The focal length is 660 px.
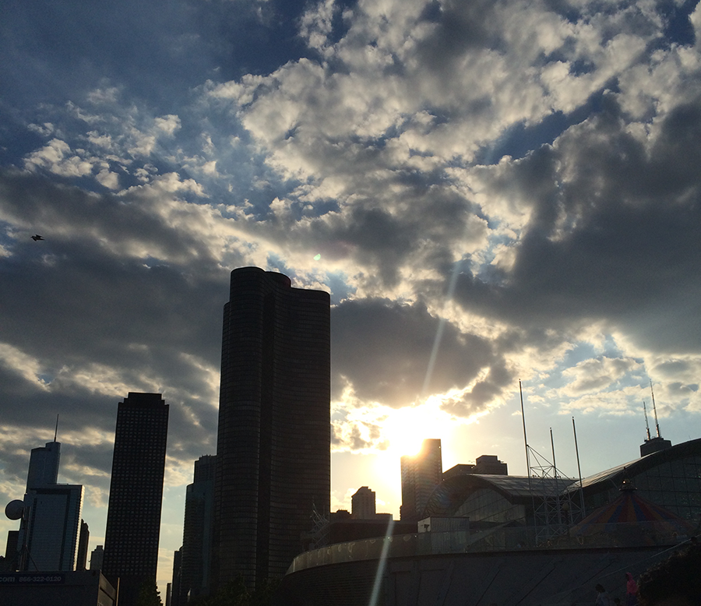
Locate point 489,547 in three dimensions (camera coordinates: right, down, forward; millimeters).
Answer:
(8730, 15382, 41688)

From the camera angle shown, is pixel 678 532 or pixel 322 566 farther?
pixel 322 566

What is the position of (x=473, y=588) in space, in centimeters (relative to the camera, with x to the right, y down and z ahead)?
(767, 1774, 4125)

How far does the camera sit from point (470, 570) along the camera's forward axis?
137 feet

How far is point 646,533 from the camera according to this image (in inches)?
1563

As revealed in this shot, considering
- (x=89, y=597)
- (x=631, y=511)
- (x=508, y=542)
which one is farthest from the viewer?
(x=89, y=597)

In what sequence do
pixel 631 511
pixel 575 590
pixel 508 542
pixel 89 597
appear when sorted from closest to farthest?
pixel 575 590, pixel 508 542, pixel 631 511, pixel 89 597

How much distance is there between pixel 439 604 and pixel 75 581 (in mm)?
49041

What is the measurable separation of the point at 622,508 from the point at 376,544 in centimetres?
1931

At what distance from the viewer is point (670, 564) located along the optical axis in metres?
6.07

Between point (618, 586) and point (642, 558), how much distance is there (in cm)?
434

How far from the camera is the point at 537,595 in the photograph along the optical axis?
39219 millimetres

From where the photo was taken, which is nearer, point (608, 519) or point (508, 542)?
point (508, 542)

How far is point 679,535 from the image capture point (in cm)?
3900

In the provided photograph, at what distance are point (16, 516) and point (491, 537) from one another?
178ft

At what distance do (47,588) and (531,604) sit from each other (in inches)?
2202

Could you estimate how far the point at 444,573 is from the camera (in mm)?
43000

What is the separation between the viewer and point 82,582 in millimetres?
73562

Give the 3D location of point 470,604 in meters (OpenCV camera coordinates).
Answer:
(7.41, 18.55, 40.91)

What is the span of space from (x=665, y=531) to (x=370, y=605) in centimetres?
2050

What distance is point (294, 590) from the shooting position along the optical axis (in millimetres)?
67750

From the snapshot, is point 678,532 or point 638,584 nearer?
point 638,584

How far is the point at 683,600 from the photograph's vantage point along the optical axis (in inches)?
240
